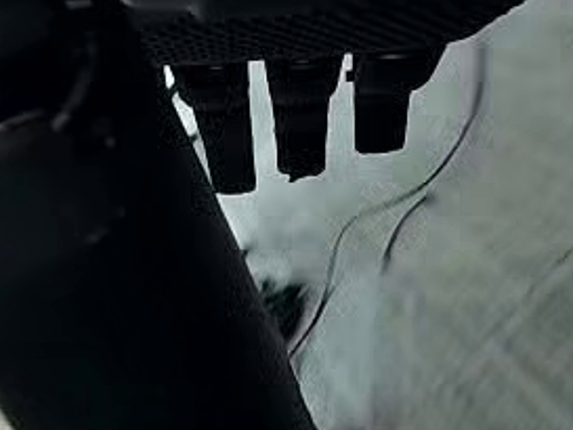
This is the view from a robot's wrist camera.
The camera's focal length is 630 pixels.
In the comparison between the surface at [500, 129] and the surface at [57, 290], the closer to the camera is the surface at [57, 290].
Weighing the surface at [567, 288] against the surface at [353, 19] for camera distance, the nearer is the surface at [353, 19].
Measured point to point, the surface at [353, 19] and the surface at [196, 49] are 2 cm apart.
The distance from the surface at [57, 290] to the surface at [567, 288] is 76 cm.
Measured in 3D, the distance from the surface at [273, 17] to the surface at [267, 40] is 1 cm.
